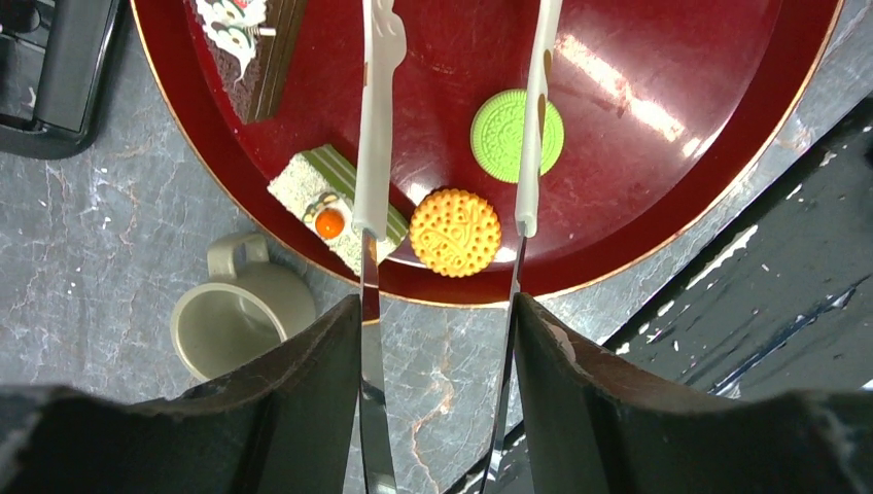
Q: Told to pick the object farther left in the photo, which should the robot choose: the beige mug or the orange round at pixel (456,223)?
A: the beige mug
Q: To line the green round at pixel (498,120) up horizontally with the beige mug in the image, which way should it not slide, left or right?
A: right
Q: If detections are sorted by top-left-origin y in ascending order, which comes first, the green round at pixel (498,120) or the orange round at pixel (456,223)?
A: the green round
